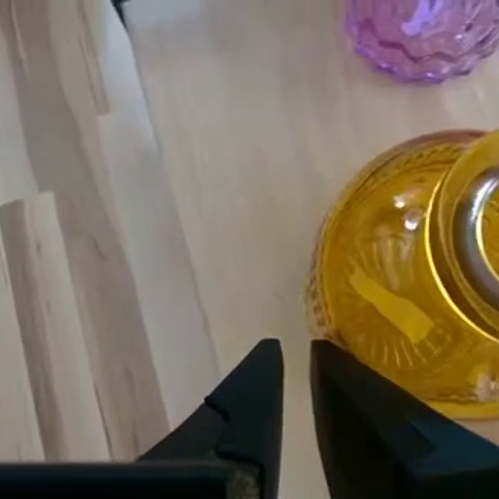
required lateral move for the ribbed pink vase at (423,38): Right
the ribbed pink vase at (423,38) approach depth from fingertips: 4 in
